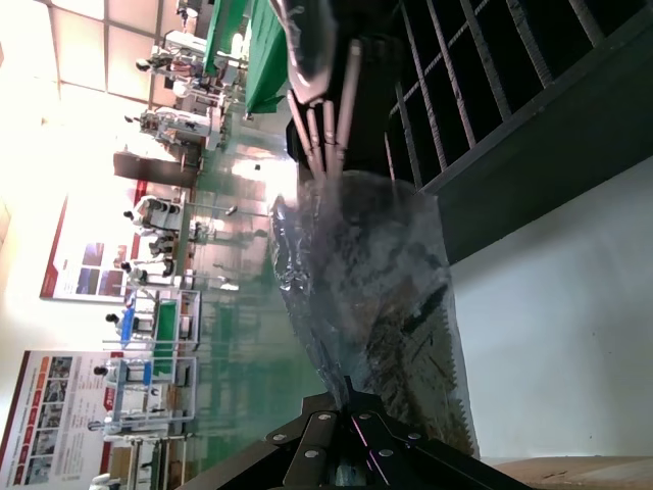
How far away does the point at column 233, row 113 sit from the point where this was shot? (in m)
About 6.015 m.

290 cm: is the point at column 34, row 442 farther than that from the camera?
Yes.

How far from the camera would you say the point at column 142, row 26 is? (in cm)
About 603.4 cm.

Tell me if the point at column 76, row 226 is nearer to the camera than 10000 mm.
Yes.

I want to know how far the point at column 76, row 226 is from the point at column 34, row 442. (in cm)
About 355.6 cm.

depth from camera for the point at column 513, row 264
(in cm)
About 45.7 cm.

